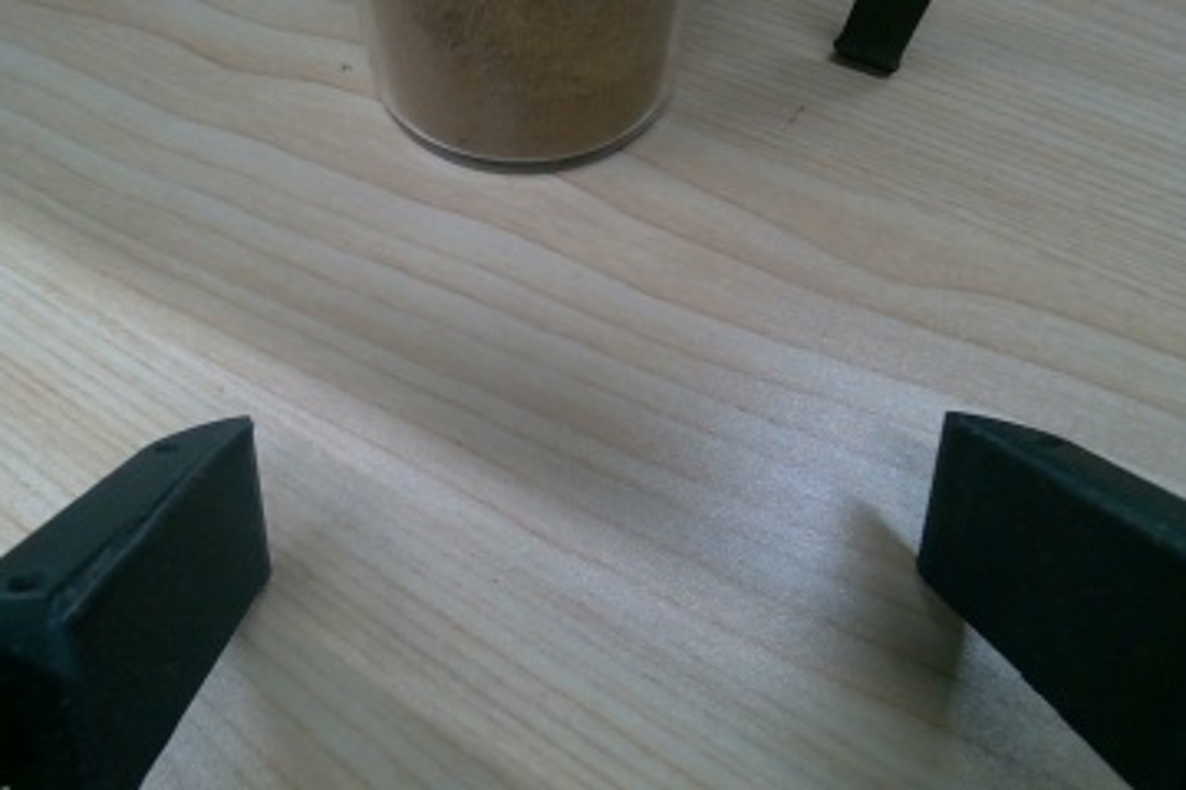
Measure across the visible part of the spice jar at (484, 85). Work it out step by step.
Real size ~ 4.6 cm
Opposite edges: (377, 85), (667, 85)
Apparent size = 667 - 377 = 290 px
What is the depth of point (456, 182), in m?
0.113
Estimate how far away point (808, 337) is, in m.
0.099
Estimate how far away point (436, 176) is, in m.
0.114
